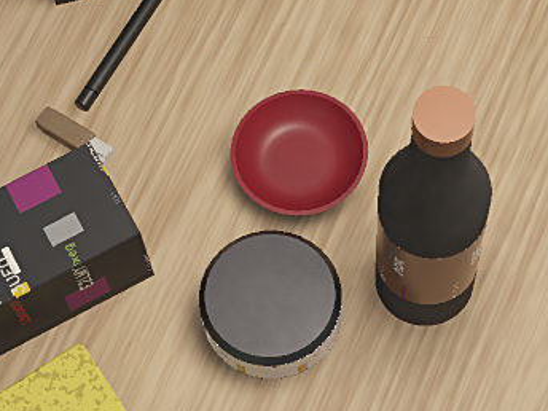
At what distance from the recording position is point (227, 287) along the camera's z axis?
956 mm

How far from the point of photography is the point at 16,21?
1.072 metres

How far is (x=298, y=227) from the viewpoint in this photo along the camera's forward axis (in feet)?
3.302

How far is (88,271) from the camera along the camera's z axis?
94.2 centimetres

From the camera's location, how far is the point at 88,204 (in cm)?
94.1

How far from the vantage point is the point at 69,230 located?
93.5cm
